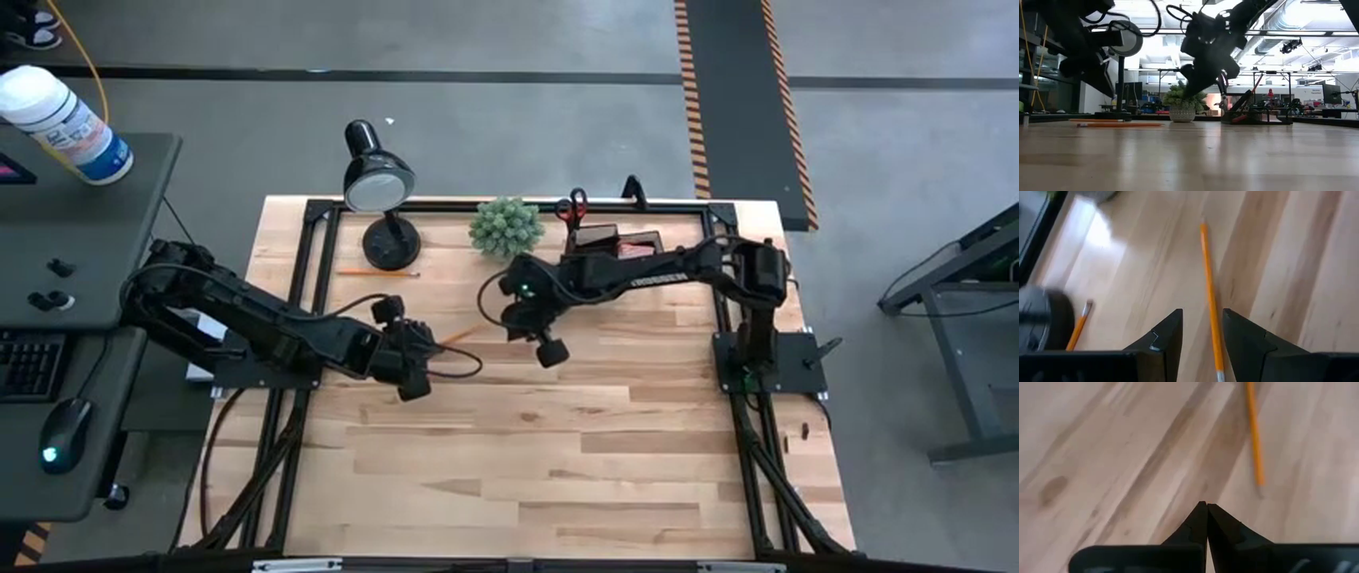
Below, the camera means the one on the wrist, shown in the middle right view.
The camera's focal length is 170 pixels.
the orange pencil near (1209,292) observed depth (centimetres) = 18
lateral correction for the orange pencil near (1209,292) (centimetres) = 1 to the right
